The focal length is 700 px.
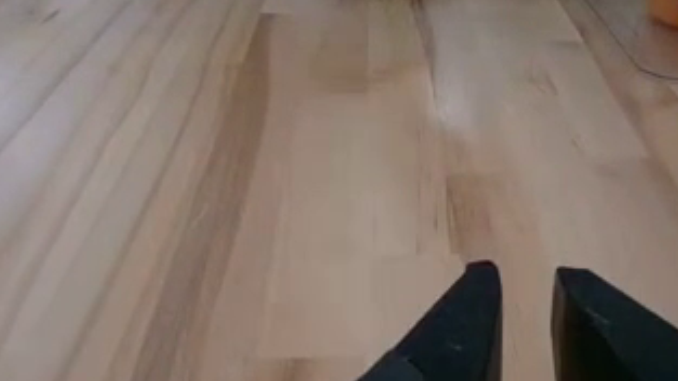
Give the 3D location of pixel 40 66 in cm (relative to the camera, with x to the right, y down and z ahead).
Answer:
(-20.5, -8.8, 53.8)

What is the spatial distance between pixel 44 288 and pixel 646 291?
0.279 meters

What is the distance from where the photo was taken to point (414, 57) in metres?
0.549

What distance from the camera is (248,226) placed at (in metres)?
0.377

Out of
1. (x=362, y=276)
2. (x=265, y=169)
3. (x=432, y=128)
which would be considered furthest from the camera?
(x=432, y=128)

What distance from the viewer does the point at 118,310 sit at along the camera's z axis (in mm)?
330

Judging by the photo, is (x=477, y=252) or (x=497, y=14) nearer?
(x=477, y=252)

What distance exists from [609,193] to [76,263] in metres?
0.281

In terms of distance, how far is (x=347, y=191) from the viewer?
1.313ft

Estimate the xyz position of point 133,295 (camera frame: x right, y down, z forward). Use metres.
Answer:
(-0.090, 0.047, 0.337)

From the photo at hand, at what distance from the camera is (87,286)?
344 millimetres

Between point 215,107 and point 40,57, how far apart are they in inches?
6.11

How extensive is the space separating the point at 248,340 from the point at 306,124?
0.188 meters

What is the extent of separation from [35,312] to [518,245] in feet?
0.732

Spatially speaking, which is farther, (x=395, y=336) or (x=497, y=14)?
(x=497, y=14)

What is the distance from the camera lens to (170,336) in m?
0.316

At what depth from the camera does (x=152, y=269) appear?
1.156ft

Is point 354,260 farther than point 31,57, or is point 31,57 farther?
point 31,57

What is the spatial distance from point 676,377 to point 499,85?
0.462 m

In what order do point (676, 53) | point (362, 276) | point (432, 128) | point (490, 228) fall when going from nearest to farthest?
point (362, 276)
point (490, 228)
point (432, 128)
point (676, 53)

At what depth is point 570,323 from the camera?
0.286 ft

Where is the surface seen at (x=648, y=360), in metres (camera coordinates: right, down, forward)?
(0.032, 0.018, 0.068)

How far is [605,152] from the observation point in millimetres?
426
